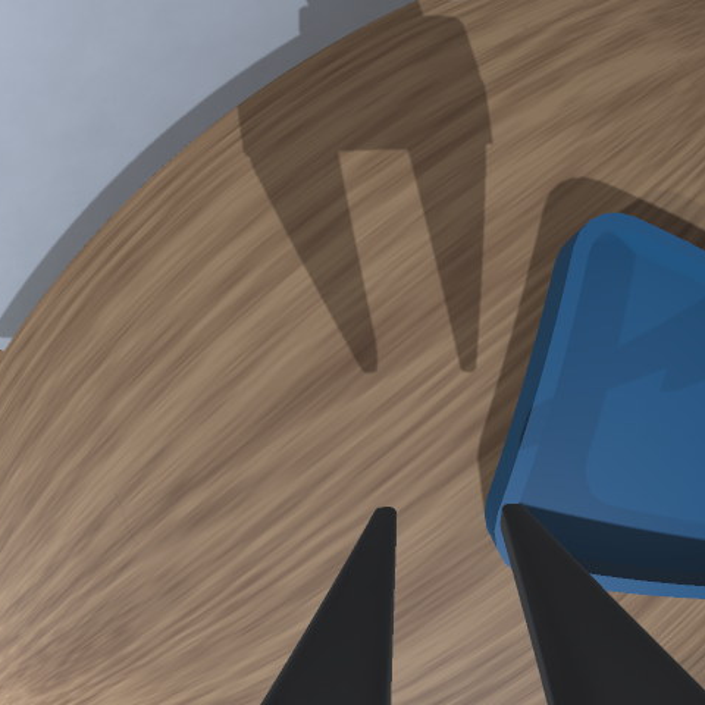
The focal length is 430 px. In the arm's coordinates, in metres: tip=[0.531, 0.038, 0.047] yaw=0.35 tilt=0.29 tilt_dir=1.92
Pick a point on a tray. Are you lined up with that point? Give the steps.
Tray: pixel (658, 414)
Spot straight below the gripper: (439, 482)
Offset right in the image ≈ 0.083 m
Offset up in the image ≈ 0.022 m
Image right, in the arm's axes = (cos(yaw), sin(yaw)) = (cos(0.35), sin(0.35)) = (0.939, 0.343)
Image up, in the arm's axes = (-sin(yaw), cos(yaw)) = (-0.343, 0.939)
Move = offset right × image right + offset up × image up = 0.083 × (0.939, 0.343) + 0.022 × (-0.343, 0.939) = (0.070, 0.049) m
Goal = tip + move = (0.531, 0.038) + (0.070, 0.049) = (0.601, 0.087) m
Length of the move = √(0.070² + 0.049²) = 0.085 m
Lined up (within 0.02 m)? 0.085 ≥ 0.02, so no
